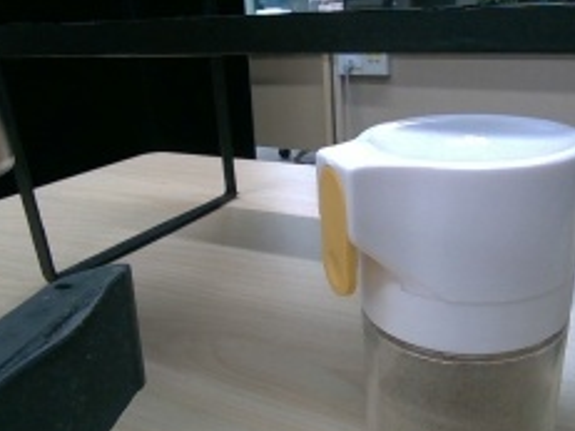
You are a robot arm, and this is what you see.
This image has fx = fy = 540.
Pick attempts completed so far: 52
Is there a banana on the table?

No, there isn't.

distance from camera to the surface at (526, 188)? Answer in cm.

10.8

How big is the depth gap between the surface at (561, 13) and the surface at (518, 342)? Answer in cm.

3.9

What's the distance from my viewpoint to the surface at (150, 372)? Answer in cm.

24.6

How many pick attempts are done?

52 pick attempts have been completed so far.

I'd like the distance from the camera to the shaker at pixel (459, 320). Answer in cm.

12.1

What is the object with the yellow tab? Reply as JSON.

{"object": "seasoning jar with a white lid"}

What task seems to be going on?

Reaching for a jar, it seems.

